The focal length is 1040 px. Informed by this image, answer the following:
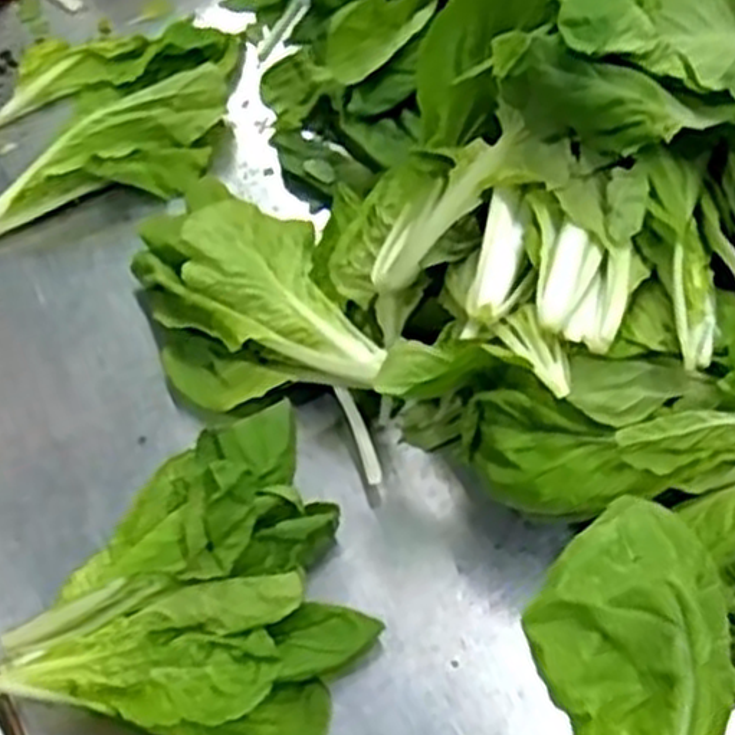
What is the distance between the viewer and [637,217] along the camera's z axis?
44.4 cm

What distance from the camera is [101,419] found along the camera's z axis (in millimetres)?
617

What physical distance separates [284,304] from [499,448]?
16.0 centimetres

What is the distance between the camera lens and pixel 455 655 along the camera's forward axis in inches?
20.68

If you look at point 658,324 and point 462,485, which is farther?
point 462,485

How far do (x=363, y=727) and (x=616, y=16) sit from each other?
1.147ft

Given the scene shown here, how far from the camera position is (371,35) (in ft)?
1.966

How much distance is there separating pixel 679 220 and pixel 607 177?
3.6cm

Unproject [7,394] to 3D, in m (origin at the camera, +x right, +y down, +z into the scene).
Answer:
(-0.222, 0.017, 0.639)

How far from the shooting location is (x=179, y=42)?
2.417 feet

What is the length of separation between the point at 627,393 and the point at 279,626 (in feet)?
0.685

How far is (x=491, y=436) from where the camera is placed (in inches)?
19.01

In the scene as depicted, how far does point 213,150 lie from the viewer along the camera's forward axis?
2.313 ft

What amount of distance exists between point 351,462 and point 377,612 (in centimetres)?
9.2

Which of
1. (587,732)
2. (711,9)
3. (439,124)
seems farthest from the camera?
(439,124)

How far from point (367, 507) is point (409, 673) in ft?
0.322

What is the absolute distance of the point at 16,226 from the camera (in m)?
0.708

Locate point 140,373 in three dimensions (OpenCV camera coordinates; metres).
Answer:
(-0.138, 0.004, 0.629)

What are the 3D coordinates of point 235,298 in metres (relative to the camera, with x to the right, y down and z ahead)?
(-0.075, -0.039, 0.586)

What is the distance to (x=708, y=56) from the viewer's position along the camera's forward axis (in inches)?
16.86

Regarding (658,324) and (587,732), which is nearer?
(587,732)

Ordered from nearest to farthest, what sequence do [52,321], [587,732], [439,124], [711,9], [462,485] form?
[587,732]
[711,9]
[439,124]
[462,485]
[52,321]

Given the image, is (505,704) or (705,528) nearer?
(705,528)
